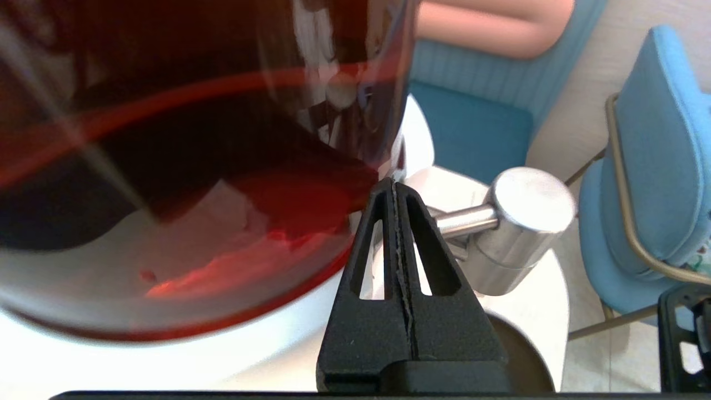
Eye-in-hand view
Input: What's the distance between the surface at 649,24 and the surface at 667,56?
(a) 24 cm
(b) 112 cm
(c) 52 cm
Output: (a)
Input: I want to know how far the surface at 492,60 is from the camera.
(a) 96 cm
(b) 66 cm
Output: (a)
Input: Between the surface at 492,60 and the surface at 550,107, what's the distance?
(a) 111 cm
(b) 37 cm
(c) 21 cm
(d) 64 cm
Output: (c)
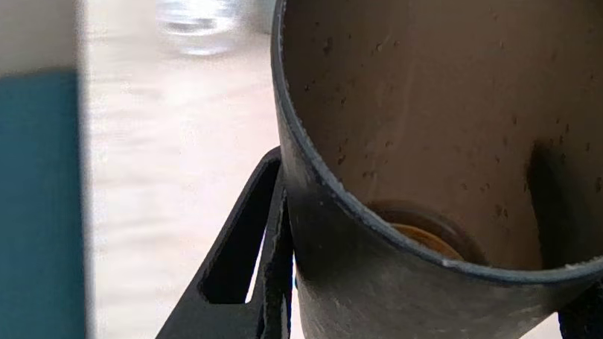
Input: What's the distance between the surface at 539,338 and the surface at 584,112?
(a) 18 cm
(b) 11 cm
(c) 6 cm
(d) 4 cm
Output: (a)
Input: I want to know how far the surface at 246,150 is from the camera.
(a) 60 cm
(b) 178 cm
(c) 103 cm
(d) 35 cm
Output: (d)
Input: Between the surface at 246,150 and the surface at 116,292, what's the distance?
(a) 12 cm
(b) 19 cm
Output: (a)
